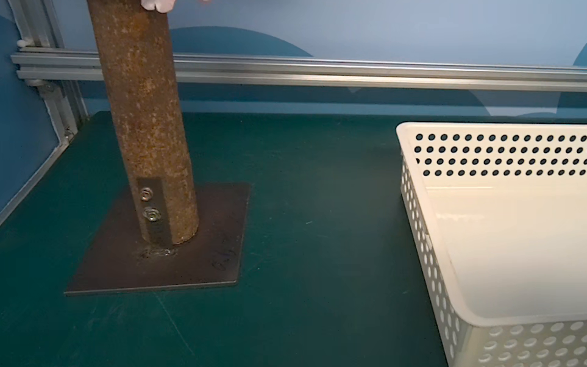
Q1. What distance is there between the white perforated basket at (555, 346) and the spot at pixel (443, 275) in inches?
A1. 3.6 inches

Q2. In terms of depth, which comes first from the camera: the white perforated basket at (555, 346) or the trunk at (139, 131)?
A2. the white perforated basket

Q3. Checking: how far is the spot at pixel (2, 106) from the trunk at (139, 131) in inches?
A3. 11.6 inches

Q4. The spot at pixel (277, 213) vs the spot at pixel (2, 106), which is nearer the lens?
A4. the spot at pixel (277, 213)

